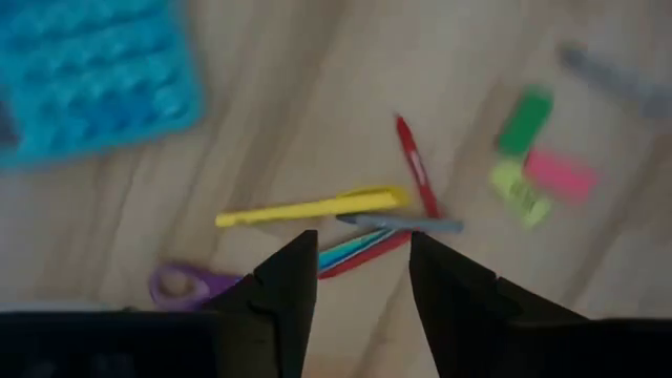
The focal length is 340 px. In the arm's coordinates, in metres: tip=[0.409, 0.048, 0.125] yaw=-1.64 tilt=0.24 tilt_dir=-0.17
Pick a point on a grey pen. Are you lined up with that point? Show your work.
Grey pen: at (379, 221)
Where the gripper would land: (349, 199)
Gap right in the image ~ 0.021 m
Gap up in the image ~ -0.016 m
Image right, in the arm's axes = (cos(yaw), sin(yaw)) = (cos(-1.64), sin(-1.64)) = (-0.069, -0.998)
Image up, in the arm's axes = (-sin(yaw), cos(yaw)) = (0.998, -0.069)
Move = gap right * image right + gap up * image up = 0.021 * (-0.069, -0.998) + (-0.016) * (0.998, -0.069) = (-0.017, -0.020) m
New position = tip + move = (0.409, 0.048) + (-0.017, -0.020) = (0.392, 0.028) m
Length of the move = sqrt((-0.017)**2 + (-0.020)**2) = 0.026 m
Lined up (within 0.02 m)? 0.026 >= 0.02, so no
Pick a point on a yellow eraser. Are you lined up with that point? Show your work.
Yellow eraser: at (526, 200)
Where the gripper would land: (349, 199)
Gap right in the image ~ 0.129 m
Gap up in the image ~ -0.003 m
Image right, in the arm's axes = (cos(yaw), sin(yaw)) = (cos(-1.64), sin(-1.64)) = (-0.069, -0.998)
Image up, in the arm's axes = (-sin(yaw), cos(yaw)) = (0.998, -0.069)
Move = gap right * image right + gap up * image up = 0.129 * (-0.069, -0.998) + (-0.003) * (0.998, -0.069) = (-0.012, -0.129) m
New position = tip + move = (0.409, 0.048) + (-0.012, -0.129) = (0.397, -0.081) m
Length of the move = sqrt((-0.012)**2 + (-0.129)**2) = 0.130 m
Lined up (within 0.02 m)? 0.130 >= 0.02, so no
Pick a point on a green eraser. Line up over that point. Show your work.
Green eraser: at (530, 114)
Where the gripper would land: (349, 199)
Gap right in the image ~ 0.126 m
Gap up in the image ~ 0.058 m
Image right, in the arm's axes = (cos(yaw), sin(yaw)) = (cos(-1.64), sin(-1.64)) = (-0.069, -0.998)
Image up, in the arm's axes = (-sin(yaw), cos(yaw)) = (0.998, -0.069)
Move = gap right * image right + gap up * image up = 0.126 * (-0.069, -0.998) + 0.058 * (0.998, -0.069) = (0.049, -0.130) m
New position = tip + move = (0.409, 0.048) + (0.049, -0.130) = (0.458, -0.082) m
Length of the move = sqrt(0.049**2 + (-0.130)**2) = 0.139 m
Lined up before the move (within 0.02 m)? 0.139 >= 0.02, so no
